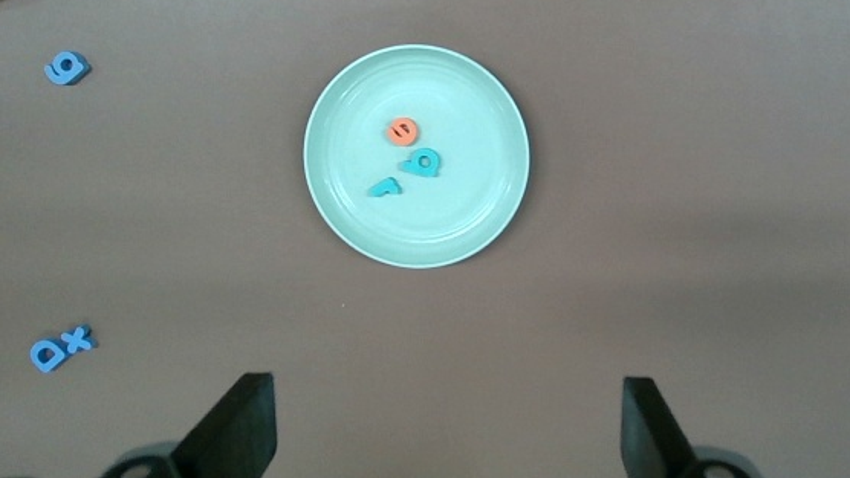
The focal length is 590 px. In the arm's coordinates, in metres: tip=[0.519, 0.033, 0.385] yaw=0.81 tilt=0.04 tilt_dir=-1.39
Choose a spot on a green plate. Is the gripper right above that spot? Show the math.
Green plate: pixel (476, 98)
Spot straight below the gripper: (486, 179)
Gap right in the picture ≈ -0.008 m
Gap up in the picture ≈ 0.072 m
Picture right, in the arm's axes = (cos(yaw), sin(yaw)) = (cos(0.81), sin(0.81)) = (0.689, 0.724)
Picture up, in the arm's axes = (-sin(yaw), cos(yaw)) = (-0.724, 0.689)
Move = gap right × picture right + gap up × picture up = -0.008 × (0.689, 0.724) + 0.072 × (-0.724, 0.689) = (-0.058, 0.044) m
Target = tip + move = (0.519, 0.033) + (-0.058, 0.044) = (0.461, 0.077) m
Length of the move = √((-0.058)² + 0.044²) = 0.073 m
Lined up (within 0.02 m)? 0.073 ≥ 0.02, so no
